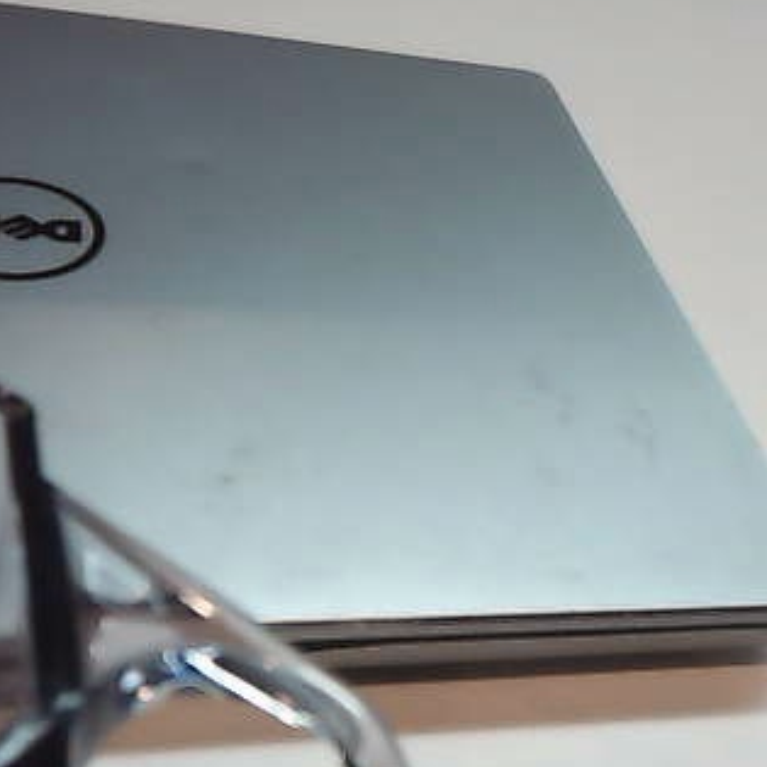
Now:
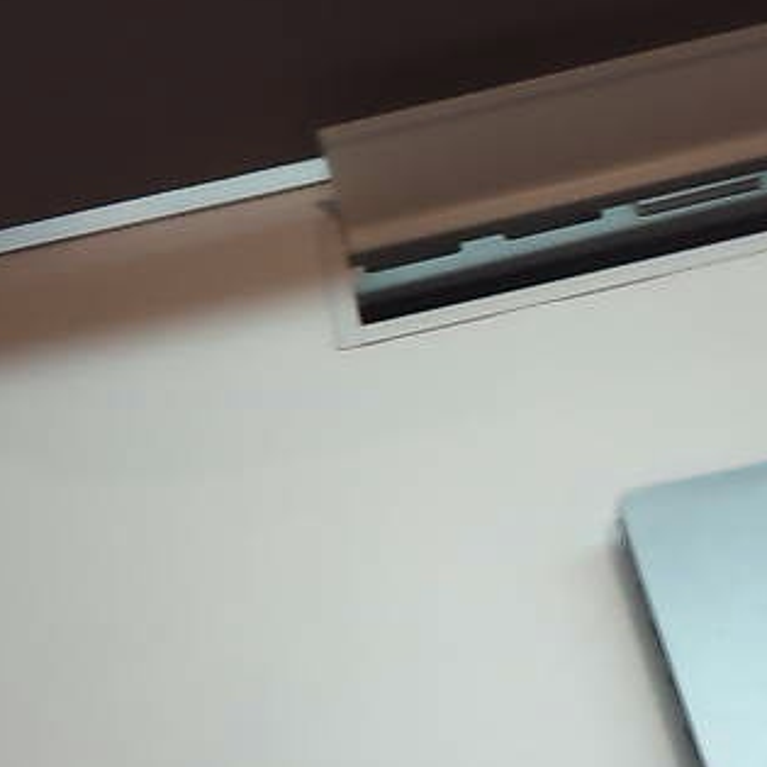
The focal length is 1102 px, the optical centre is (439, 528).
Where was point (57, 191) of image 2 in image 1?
out of view
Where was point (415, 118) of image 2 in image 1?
out of view
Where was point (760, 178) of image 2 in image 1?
out of view
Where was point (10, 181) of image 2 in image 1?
out of view
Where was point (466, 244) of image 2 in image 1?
out of view
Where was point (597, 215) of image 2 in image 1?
out of view
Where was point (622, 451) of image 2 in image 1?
out of view
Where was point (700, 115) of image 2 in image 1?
out of view
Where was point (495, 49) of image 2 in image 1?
out of view
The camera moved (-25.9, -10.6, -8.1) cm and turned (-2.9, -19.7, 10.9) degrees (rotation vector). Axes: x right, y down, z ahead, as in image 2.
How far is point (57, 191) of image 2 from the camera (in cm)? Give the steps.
Match in image 1: out of view, so can't triangulate
Depth ≈ 62.2 cm
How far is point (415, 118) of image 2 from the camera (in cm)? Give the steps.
Match in image 1: out of view, so can't triangulate
Depth ≈ 58.3 cm
